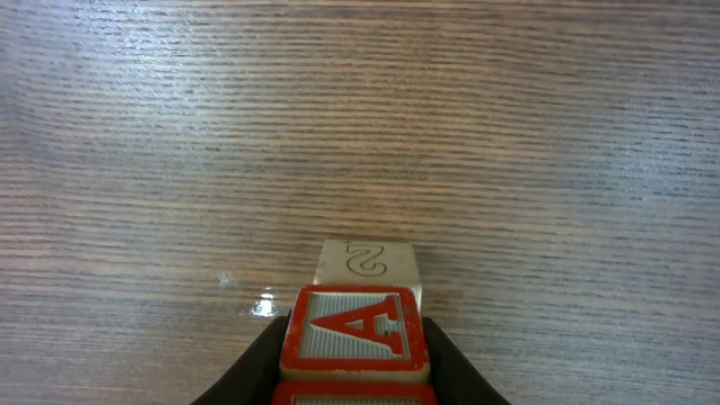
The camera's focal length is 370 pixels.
Input: my fingertips and the block at pixel (353, 338): how far apart (mm)? Number only.
Output: 19
